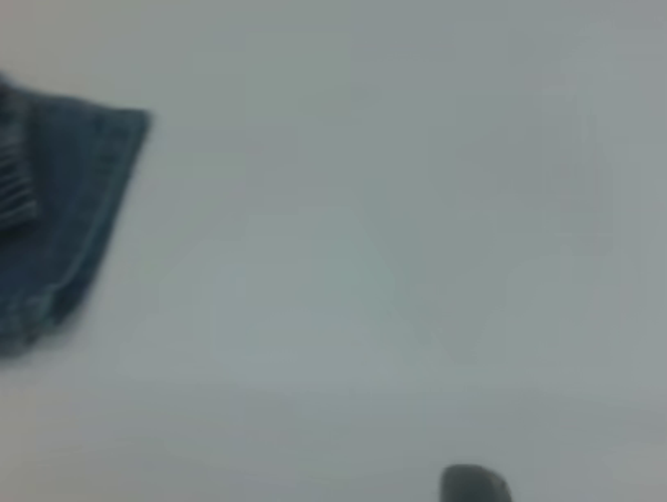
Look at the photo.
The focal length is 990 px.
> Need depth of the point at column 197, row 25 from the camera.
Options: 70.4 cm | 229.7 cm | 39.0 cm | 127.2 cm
70.4 cm
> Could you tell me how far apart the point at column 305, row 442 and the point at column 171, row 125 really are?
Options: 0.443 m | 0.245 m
0.245 m
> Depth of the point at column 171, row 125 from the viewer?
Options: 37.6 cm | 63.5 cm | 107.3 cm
63.5 cm
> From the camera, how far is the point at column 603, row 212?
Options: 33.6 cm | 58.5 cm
58.5 cm
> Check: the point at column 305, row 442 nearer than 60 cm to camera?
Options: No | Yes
Yes
